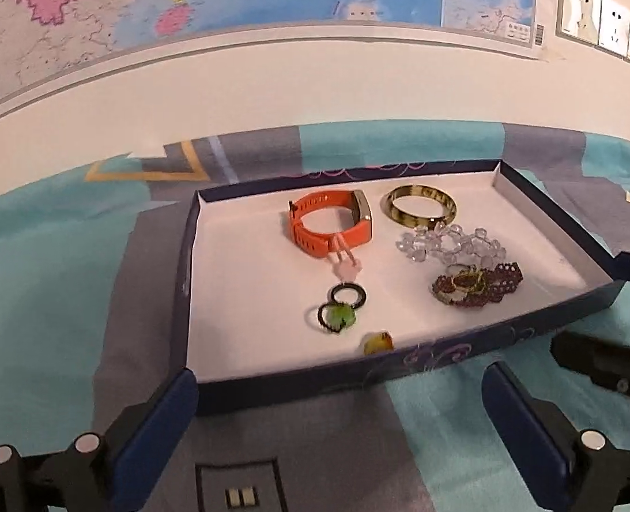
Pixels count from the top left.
(1) Depth ordering question: the tray near (460, 346) in front of pixel (547, 72) relative to the camera?
Solution: yes
(2) distance from the tray near (460, 346) to pixel (547, 72) (cm)?
Solution: 41.4
(3) Camera distance of pixel (115, 109) (cm)?
Solution: 30.9
